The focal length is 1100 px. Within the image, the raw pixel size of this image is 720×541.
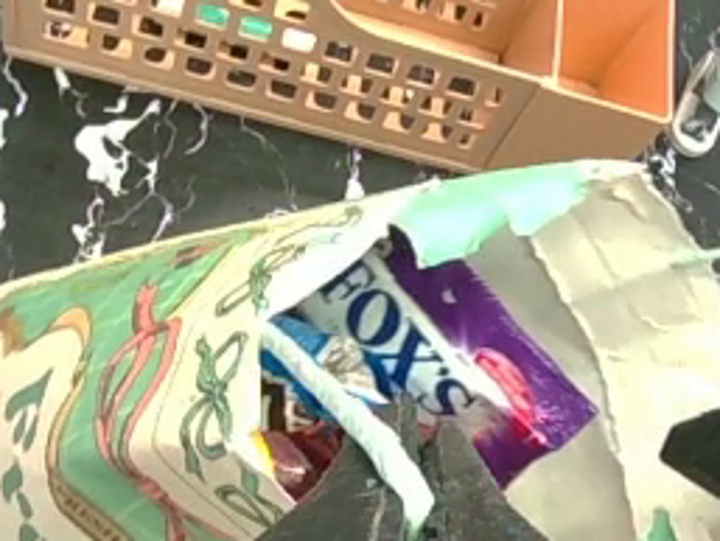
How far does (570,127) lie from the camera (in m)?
0.54

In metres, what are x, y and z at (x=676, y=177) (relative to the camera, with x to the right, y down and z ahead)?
(0.184, -0.054, 0.630)

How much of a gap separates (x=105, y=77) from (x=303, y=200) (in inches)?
4.58

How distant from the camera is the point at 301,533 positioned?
0.10m

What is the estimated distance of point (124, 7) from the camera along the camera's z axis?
514 mm

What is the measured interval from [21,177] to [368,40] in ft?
0.58

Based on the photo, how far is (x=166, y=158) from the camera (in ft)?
1.81

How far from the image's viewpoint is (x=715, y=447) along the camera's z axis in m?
0.31

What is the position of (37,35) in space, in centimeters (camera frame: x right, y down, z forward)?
(-15.3, -11.2, 53.8)

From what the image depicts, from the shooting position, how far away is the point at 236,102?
565 mm

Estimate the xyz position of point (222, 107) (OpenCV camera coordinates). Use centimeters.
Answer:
(-6.9, -8.3, 57.0)

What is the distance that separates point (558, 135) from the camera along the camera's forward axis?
550mm

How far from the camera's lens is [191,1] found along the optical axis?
0.50 m

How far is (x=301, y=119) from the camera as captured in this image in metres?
0.57
